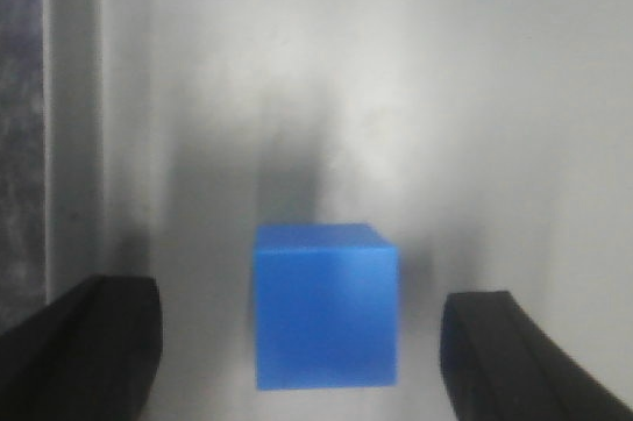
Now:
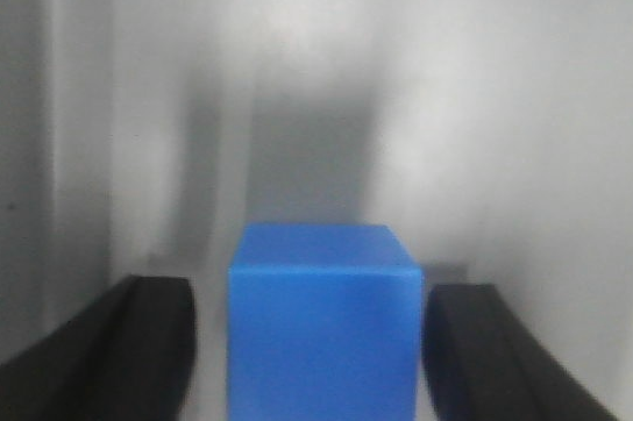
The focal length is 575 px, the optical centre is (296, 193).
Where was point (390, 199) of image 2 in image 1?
[368, 202]
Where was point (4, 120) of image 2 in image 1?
[67, 150]
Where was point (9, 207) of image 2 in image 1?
[70, 218]
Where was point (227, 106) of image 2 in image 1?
[240, 134]
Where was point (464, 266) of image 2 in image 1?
[428, 254]
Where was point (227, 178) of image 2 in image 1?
[241, 190]
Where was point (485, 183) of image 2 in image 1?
[441, 187]
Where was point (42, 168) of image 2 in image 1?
[95, 186]
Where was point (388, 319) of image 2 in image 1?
[370, 285]
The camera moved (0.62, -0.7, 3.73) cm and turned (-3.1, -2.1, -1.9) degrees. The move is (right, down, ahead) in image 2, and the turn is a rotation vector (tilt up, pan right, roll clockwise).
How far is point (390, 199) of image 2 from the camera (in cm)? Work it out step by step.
In image 1: (368, 202)
Lens distortion: small
Corrected for the turn = (368, 202) rotated by (3.1, 2.1, 1.9) degrees = (390, 174)
Disparity in y = 174 - 199 = -25 px
Pixels from centre = 174 - 193 = -19 px
Depth = (focal length * move down - pixels from centre * move ahead) / disparity = (575 * (-0.7) - (-19) * 3.73) / (-25) = (-402.5 - (-70.87)) / (-25) = -331.63 / (-25) = 13.3 cm
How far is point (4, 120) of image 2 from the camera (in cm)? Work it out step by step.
In image 1: (67, 150)
Lens distortion: small
Corrected for the turn = (67, 150) rotated by (3.1, 2.1, 1.9) degrees = (92, 112)
Disparity in x = 92 - 4 = 88 px
Pixels from centre = 92 - 296 = -204 px
Depth = (focal length * move right - pixels from centre * move ahead) / disparity = (575 * 0.62 - (-204) * 3.73) / 88 = (356.5 - (-760.92)) / 88 = 1117.42 / 88 = 12.7 cm
